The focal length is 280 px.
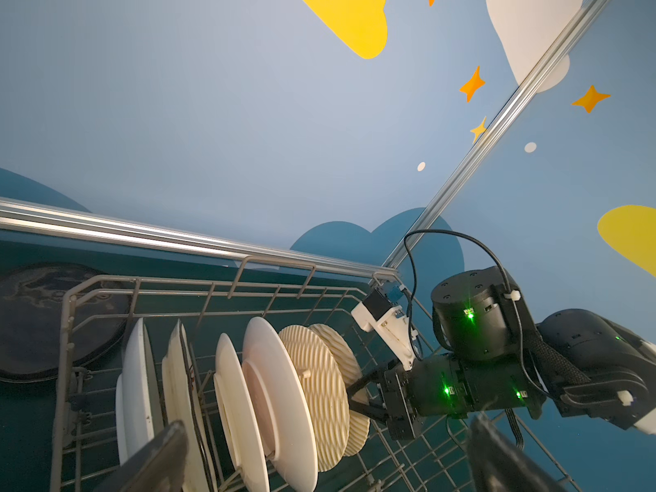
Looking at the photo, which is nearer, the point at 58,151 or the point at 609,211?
the point at 58,151

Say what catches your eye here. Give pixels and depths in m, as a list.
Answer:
- black plate (36, 324): 0.348 m
- outermost white plate (137, 384): 0.181 m

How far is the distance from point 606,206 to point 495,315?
637 mm

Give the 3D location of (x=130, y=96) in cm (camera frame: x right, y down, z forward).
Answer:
(-27.2, -19.0, 40.1)

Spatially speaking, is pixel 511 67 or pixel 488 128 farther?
pixel 488 128

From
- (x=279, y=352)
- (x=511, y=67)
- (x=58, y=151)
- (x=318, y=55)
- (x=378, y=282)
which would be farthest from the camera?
(x=378, y=282)

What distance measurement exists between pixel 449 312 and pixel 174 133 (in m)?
0.463

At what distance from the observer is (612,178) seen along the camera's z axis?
62.7 cm

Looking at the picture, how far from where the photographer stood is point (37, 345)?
13.05 inches

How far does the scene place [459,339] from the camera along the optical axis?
242mm

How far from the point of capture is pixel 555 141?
71.1 cm

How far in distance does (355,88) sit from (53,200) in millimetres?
525

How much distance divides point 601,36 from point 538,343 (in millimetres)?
824

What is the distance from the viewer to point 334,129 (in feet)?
1.906

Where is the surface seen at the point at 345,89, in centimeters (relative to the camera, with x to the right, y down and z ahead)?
(3.3, -26.6, 54.0)

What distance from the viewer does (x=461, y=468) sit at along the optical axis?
0.259 feet

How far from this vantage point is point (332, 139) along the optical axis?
0.592m

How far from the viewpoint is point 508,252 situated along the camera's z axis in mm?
746
